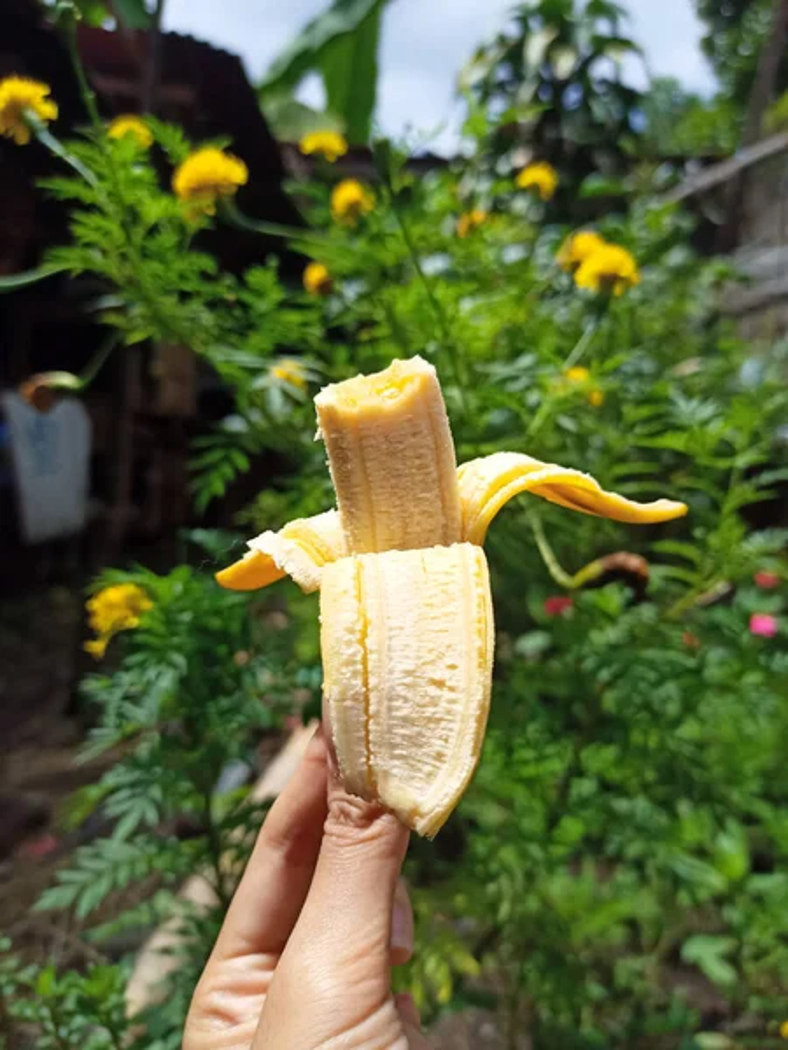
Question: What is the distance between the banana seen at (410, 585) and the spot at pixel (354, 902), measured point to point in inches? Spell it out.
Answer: three inches

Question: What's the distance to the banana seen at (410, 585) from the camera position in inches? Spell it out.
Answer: ten inches

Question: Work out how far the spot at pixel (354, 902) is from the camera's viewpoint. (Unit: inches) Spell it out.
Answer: ten inches

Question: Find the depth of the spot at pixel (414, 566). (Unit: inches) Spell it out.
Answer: ten inches

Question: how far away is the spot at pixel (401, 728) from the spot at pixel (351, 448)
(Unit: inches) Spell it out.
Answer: three inches

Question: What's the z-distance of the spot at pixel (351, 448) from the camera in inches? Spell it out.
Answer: ten inches

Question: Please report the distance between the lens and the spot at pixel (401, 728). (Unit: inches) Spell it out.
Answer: nine inches

